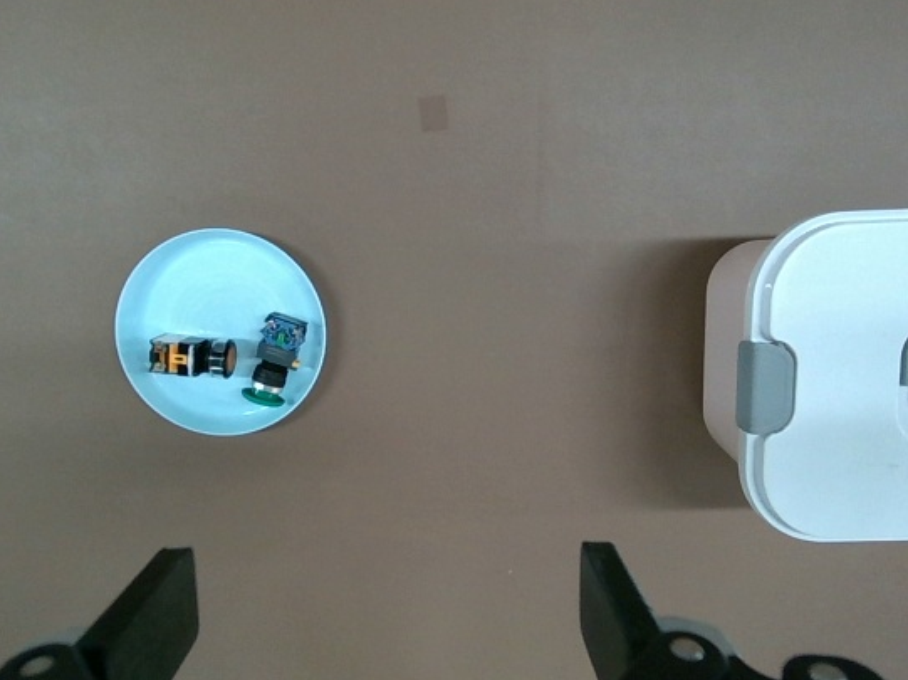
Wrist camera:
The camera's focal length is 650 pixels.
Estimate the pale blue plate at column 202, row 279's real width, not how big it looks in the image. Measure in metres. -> 0.186 metres.
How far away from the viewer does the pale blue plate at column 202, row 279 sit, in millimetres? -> 580 millimetres.
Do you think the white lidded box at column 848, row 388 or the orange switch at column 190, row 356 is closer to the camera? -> The white lidded box.
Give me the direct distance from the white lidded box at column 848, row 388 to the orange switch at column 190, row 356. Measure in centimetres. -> 50.3 centimetres.
